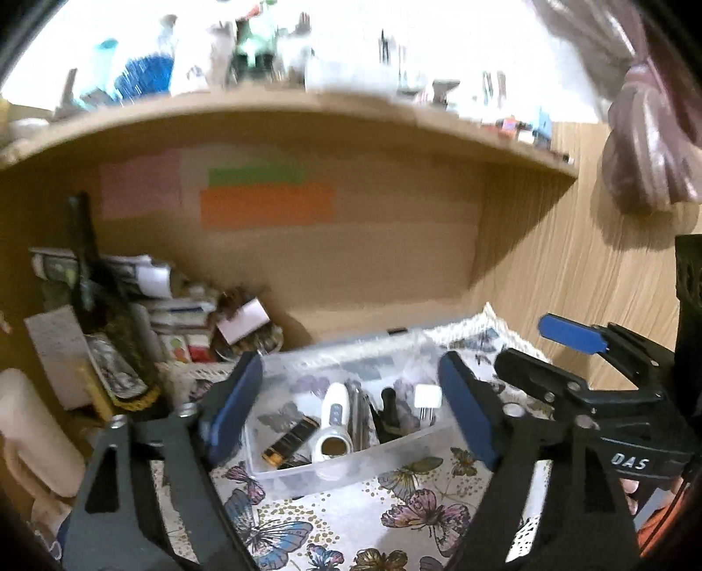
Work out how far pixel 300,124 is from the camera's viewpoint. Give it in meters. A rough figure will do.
Looks like 0.22 m.

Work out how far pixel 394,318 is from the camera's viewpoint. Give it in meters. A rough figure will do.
Looks like 0.54 m.

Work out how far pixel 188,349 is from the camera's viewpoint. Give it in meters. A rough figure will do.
Looks like 0.30 m.

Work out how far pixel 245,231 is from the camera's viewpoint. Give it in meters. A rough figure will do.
Looks like 0.38 m.

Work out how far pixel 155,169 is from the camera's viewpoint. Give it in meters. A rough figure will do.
Looks like 0.29 m.

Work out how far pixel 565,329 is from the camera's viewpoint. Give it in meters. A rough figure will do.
Looks like 0.15 m.

